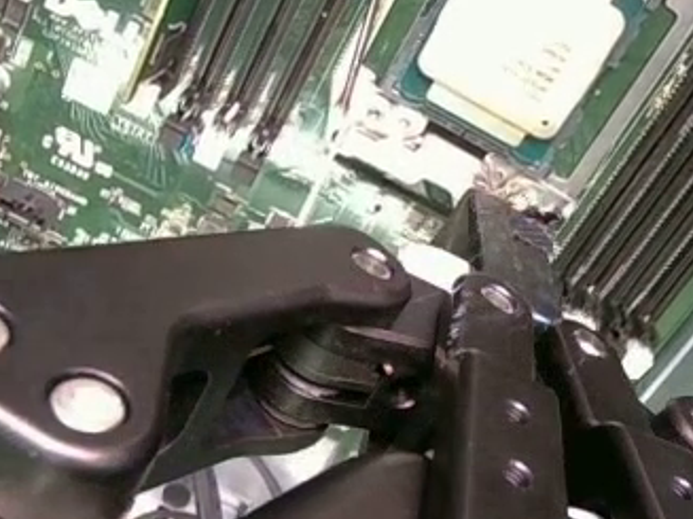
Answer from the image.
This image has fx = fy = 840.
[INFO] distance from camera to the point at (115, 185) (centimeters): 25.2
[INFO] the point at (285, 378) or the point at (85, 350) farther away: point at (285, 378)
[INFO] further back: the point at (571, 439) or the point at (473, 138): point at (473, 138)
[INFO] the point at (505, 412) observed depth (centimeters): 9.2
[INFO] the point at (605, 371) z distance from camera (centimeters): 12.3
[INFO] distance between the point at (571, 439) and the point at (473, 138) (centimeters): 13.3
